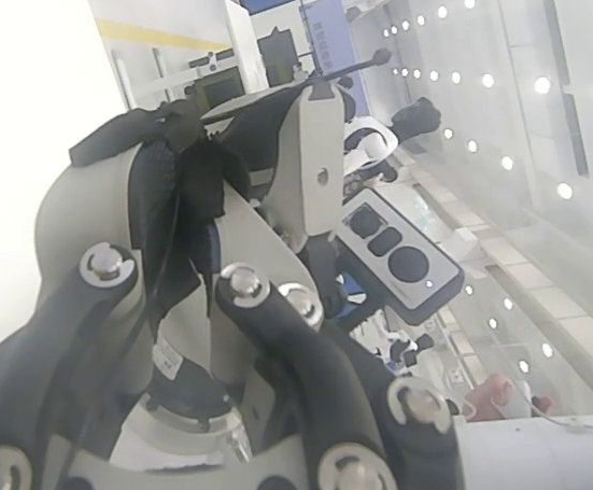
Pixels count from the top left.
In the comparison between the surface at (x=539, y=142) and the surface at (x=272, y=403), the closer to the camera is the surface at (x=272, y=403).
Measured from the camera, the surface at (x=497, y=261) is 6.90 m away.
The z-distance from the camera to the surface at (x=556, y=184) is 6.66 m.
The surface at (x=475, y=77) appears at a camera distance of 6.71 m.
